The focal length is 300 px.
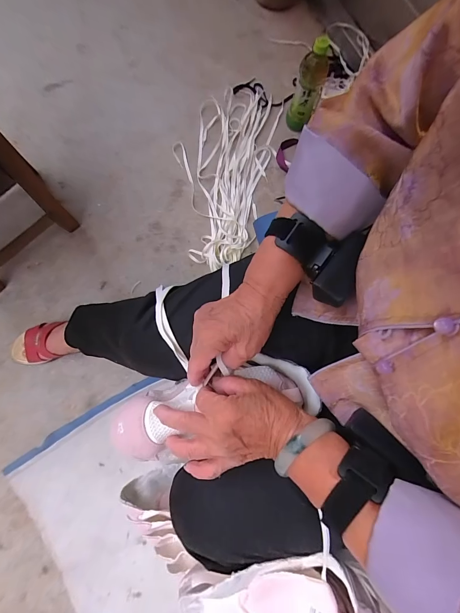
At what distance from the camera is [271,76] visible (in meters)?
0.969

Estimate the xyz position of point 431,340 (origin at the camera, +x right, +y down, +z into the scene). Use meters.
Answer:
(0.124, 0.021, 0.187)

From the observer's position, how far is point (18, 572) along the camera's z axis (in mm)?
600

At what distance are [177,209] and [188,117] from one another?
0.309 meters

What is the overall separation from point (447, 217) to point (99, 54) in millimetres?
1081

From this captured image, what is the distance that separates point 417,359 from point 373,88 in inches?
8.20

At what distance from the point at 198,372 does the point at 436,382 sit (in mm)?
200

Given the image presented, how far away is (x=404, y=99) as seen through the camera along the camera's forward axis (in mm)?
225

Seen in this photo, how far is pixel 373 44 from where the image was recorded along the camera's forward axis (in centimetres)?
93.4

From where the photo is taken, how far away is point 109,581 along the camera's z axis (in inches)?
23.89

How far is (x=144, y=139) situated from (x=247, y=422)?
0.886 meters

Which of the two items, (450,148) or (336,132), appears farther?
(336,132)

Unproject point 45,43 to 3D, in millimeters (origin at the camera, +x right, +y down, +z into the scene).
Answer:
(-519, -741, 855)

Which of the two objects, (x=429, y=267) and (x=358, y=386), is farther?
(x=358, y=386)

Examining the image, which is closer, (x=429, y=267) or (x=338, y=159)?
(x=429, y=267)

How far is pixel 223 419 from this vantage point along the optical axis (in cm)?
26.6

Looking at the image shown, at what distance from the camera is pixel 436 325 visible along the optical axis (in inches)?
6.87

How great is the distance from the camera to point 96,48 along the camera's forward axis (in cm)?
86.3

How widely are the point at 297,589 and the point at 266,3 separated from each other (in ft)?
5.068

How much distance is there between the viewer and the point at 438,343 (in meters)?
0.182

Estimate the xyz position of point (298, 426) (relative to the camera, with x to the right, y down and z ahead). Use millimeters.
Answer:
(61, 107, 271)

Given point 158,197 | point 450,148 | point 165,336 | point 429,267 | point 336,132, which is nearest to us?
point 450,148

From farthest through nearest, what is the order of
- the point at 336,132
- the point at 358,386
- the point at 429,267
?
the point at 358,386, the point at 336,132, the point at 429,267
